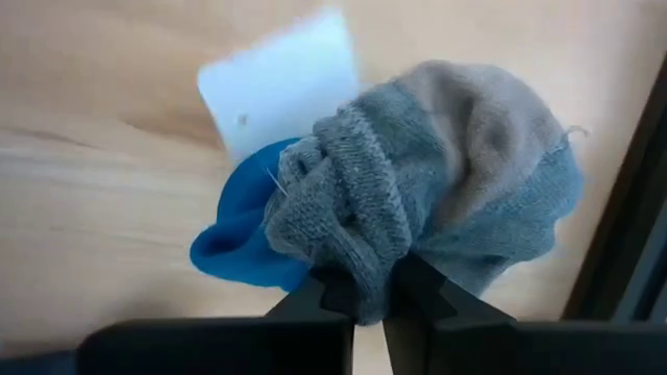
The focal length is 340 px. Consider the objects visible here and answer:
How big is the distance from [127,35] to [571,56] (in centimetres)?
15.6

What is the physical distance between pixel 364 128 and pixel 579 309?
12.9cm

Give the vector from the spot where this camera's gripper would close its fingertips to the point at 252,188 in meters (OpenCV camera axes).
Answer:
(-0.038, -0.019, 0.004)

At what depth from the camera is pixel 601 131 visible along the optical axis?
0.412 ft

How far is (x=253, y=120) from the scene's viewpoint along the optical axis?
12.0 cm

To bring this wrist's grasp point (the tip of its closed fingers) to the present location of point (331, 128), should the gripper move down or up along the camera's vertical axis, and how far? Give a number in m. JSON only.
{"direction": "up", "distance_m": 0.036}

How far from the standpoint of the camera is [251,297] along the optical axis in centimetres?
13.7

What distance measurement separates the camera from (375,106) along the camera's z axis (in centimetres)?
9.4

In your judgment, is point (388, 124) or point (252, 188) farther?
point (252, 188)

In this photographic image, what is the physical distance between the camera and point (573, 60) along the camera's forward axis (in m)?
0.12

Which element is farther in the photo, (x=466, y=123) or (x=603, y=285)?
(x=603, y=285)

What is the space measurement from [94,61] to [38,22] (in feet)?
0.07

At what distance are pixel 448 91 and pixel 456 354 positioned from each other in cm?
7.3

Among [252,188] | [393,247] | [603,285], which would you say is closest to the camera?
[393,247]

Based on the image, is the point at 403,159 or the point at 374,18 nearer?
the point at 403,159

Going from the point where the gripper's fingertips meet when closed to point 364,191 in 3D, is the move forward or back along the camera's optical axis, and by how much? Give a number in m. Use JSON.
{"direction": "back", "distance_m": 0.022}

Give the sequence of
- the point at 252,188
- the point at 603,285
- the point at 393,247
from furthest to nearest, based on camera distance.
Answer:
the point at 603,285 > the point at 252,188 > the point at 393,247

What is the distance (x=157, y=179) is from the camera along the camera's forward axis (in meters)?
0.12

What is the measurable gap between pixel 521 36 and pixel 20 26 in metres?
0.17

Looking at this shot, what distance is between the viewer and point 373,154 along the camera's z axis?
0.09m

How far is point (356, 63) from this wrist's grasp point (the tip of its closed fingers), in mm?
64

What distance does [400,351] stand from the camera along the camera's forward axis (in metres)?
0.08

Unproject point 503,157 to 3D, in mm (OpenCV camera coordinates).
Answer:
(47, -9, 93)

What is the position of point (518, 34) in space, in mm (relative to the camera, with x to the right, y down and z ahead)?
(65, -54, 117)

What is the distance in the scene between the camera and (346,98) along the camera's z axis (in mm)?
121

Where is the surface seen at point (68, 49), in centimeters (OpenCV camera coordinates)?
(-9.1, -4.8, 11.5)

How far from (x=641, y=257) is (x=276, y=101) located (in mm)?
147
